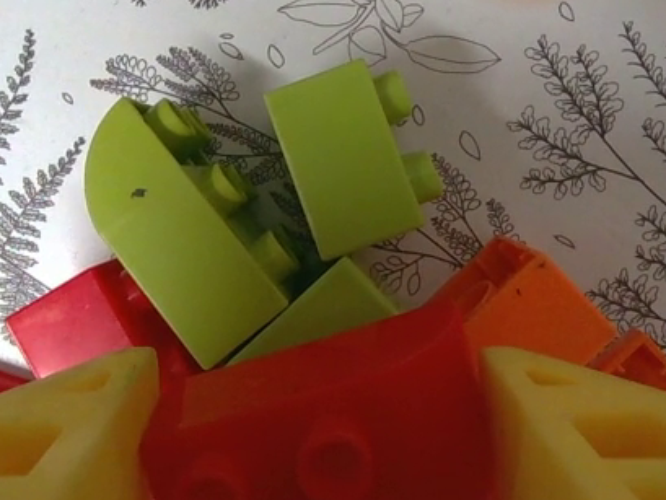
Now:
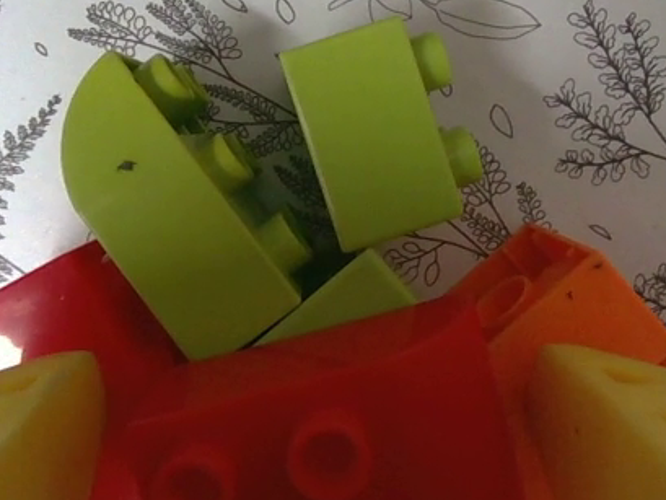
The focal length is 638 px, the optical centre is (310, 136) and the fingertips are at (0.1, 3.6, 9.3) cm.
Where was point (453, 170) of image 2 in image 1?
[414, 188]
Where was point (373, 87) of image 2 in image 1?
[343, 119]
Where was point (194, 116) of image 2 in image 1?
[199, 150]
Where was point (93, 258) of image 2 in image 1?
[113, 273]
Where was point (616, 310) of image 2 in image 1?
[560, 309]
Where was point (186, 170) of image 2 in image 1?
[189, 196]
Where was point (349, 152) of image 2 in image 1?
[324, 176]
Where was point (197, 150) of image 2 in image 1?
[199, 179]
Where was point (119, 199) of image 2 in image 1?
[133, 221]
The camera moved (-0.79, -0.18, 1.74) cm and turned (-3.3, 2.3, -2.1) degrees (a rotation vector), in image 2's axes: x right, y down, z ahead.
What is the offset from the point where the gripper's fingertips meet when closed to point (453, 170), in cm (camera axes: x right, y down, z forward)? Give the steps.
Same point in image 1: (414, 188)
Lens distortion: small
With the camera's turn undone = (414, 188) rotated by (3.3, -2.3, 2.1) degrees = (386, 154)
Parallax in x = 386 - 453 = -67 px
Pixels from centre = 386 - 310 = 76 px
Depth = (focal length * move right - pixels from centre * move ahead) / parallax = (638 * (-0.79) - 76 * 1.74) / (-67) = (-504.02 - 132.24) / (-67) = -636.26 / (-67) = 9.5 cm
Right of the camera = (x - centre x) * depth / focal length = (453 - 310) * 9.5 / 638 = 2.1 cm
Down from the camera = (y - centre y) * depth / focal length = (170 - 136) * 9.5 / 638 = 0.5 cm
From the fingertips = (right, down, depth) - fingertips = (2.1, 0.5, 9.5) - (0.1, 3.6, 9.3) = (2.0, -3.1, 0.2) cm
Between the fingers? no
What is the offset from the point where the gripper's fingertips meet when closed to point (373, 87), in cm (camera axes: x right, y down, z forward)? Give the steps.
Same point in image 1: (343, 119)
Lens distortion: small
With the camera's turn undone = (343, 119) rotated by (3.3, -2.3, 2.1) degrees = (319, 83)
Parallax in x = 319 - 373 = -54 px
Pixels from centre = 319 - 310 = 9 px
Depth = (focal length * move right - pixels from centre * move ahead) / parallax = (638 * (-0.79) - 9 * 1.74) / (-54) = (-504.02 - 15.66) / (-54) = -519.68 / (-54) = 9.6 cm
Right of the camera = (x - centre x) * depth / focal length = (373 - 310) * 9.6 / 638 = 0.9 cm
Down from the camera = (y - centre y) * depth / focal length = (87 - 136) * 9.6 / 638 = -0.7 cm
From the fingertips = (right, down, depth) - fingertips = (0.9, -0.7, 9.6) - (0.1, 3.6, 9.3) = (0.8, -4.3, 0.3) cm
Between the fingers? no
